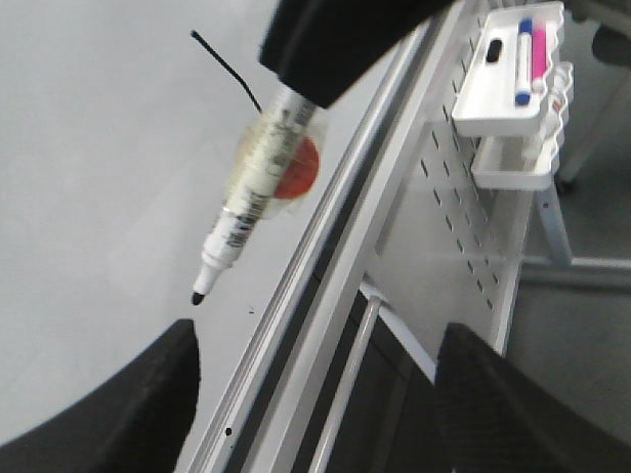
In terms of depth, which comes first from the camera: point 310,388 or the white tray located at 482,115? point 310,388
Is point 10,337 less than 7 cm from the camera? Answer yes or no. No.
Estimate the real-world distance between the white tray located at 482,115 and point 88,449. Answer in cm. 49.2
Q: distance between point 366,59 and point 10,337, in cm? 15.0
how far away is point 186,142 from the camera in this shot
Answer in cm. 23.7
Of point 139,63 and point 366,59, which is a longer way from the camera? point 139,63
